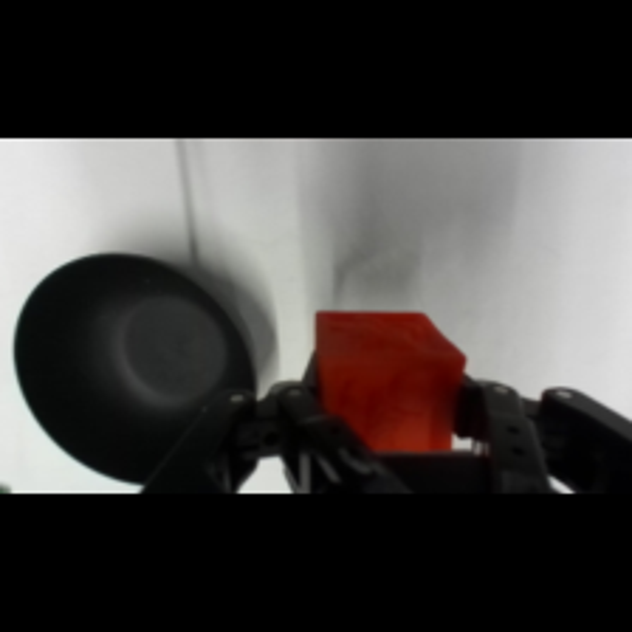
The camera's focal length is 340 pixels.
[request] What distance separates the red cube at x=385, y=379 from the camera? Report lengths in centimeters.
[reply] 12.2 centimeters
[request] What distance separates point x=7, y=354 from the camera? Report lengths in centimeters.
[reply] 30.4 centimeters
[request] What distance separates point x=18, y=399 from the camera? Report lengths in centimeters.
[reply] 31.5 centimeters
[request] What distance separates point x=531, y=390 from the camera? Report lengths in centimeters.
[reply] 27.4 centimeters
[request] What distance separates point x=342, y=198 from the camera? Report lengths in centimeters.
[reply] 25.0 centimeters
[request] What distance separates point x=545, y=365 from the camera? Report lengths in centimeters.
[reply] 26.9 centimeters
